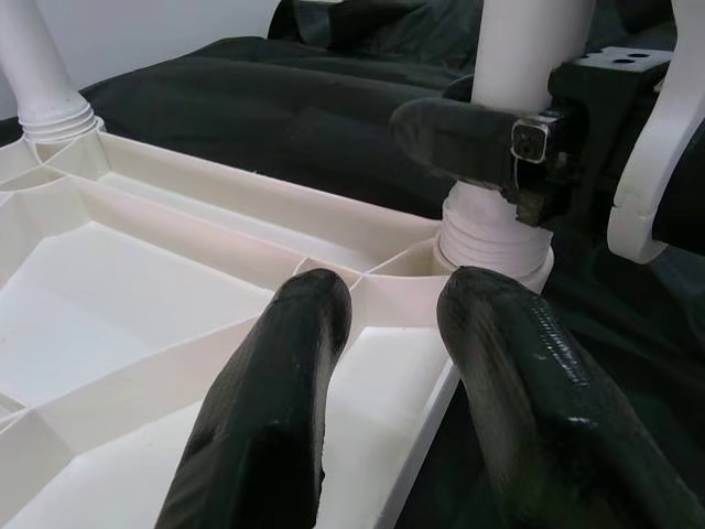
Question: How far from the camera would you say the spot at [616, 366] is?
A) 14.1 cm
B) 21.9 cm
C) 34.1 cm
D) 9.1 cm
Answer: B

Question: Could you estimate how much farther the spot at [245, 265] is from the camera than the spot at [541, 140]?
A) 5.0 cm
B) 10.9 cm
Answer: B

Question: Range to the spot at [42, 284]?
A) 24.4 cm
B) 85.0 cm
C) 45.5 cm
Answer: A

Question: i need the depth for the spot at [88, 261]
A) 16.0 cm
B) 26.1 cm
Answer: B

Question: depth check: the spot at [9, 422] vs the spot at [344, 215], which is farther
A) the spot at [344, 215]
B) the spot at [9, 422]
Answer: A

